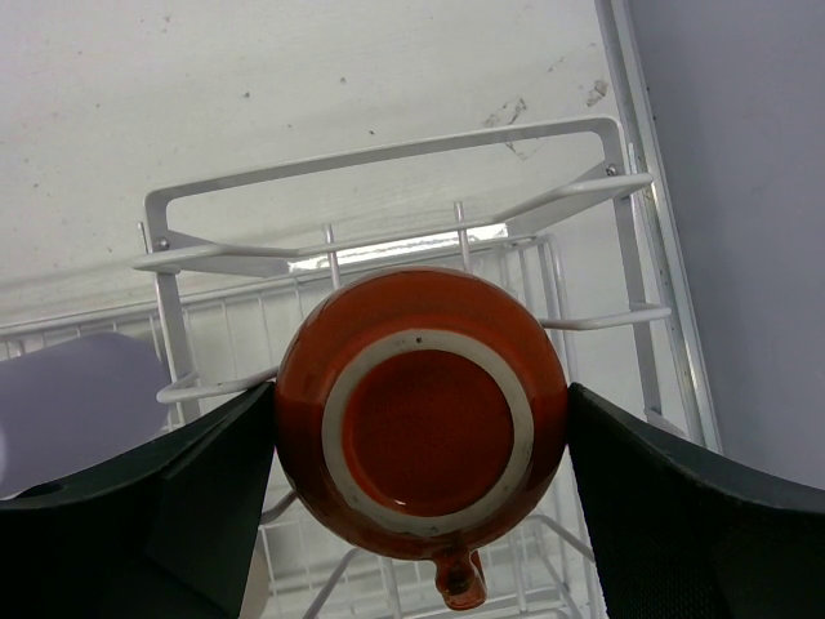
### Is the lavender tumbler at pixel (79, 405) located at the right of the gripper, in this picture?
No

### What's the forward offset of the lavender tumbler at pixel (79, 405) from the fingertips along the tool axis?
Something like 6cm.

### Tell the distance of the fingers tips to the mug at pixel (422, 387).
My estimate: 3cm.

